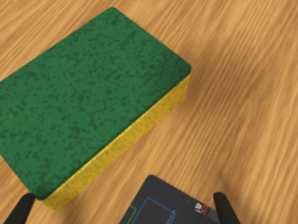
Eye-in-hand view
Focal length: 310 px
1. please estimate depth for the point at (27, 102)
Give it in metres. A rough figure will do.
0.17 meters
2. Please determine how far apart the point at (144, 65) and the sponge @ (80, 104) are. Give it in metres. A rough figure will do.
0.04 meters
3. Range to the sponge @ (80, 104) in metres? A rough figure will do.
0.17 meters
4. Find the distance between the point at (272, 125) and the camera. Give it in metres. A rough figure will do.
0.20 meters
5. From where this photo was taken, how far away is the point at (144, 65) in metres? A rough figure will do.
0.18 meters
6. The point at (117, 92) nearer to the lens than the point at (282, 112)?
yes
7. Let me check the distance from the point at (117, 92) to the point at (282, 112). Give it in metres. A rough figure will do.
0.11 meters
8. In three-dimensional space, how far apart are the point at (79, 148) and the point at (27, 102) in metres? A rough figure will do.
0.04 meters
